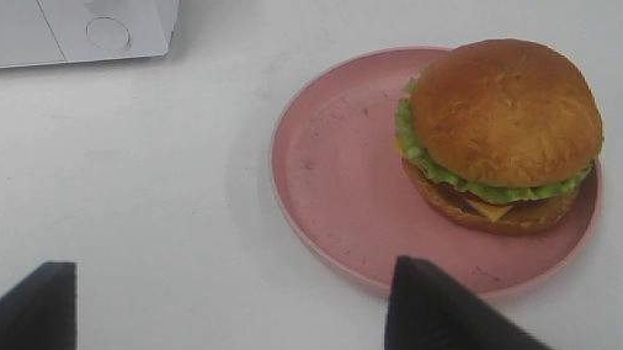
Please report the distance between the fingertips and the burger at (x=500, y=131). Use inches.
My estimate: 10.3 in.
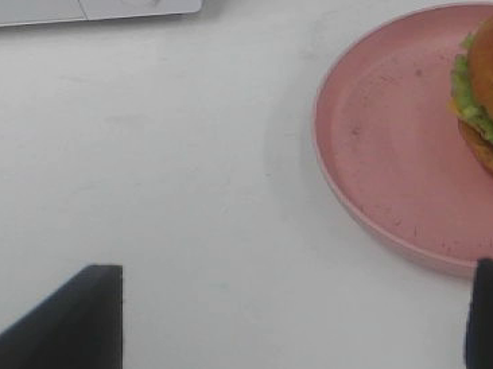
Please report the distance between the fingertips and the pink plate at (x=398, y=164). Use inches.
My estimate: 12.1 in.
